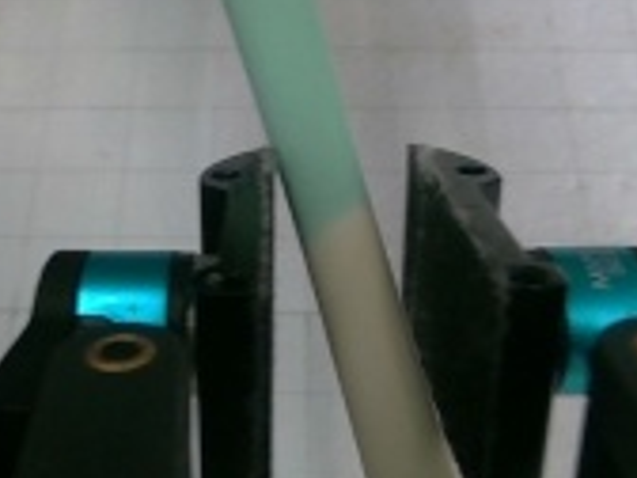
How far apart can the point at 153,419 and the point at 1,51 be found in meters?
0.200

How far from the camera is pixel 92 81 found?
22.7cm

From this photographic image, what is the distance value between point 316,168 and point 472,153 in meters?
0.131

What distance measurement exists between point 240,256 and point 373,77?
0.157 metres

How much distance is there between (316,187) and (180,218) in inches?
4.63

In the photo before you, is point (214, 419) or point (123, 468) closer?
point (123, 468)

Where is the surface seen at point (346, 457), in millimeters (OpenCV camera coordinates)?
(6, 48, 187)

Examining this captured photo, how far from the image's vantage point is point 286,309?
201 millimetres

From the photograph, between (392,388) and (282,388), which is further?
(282,388)

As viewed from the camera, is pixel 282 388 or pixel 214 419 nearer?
pixel 214 419

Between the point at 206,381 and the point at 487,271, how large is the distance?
2.8 centimetres

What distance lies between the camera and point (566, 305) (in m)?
0.079

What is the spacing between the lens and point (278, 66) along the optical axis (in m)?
0.113

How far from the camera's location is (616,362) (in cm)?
6.8

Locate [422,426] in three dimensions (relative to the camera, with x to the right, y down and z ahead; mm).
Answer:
(11, 19, 87)

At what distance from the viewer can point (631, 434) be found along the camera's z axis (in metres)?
0.064

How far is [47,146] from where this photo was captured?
0.218 m

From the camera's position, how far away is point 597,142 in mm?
223

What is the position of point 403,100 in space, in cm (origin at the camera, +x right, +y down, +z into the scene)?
(2.3, -3.8, 22.7)

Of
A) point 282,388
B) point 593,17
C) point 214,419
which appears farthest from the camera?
point 593,17

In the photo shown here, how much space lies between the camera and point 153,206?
211 millimetres

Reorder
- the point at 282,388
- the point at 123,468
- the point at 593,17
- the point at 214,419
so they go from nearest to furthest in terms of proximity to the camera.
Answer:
the point at 123,468 → the point at 214,419 → the point at 282,388 → the point at 593,17

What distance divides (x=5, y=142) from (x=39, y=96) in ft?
0.054
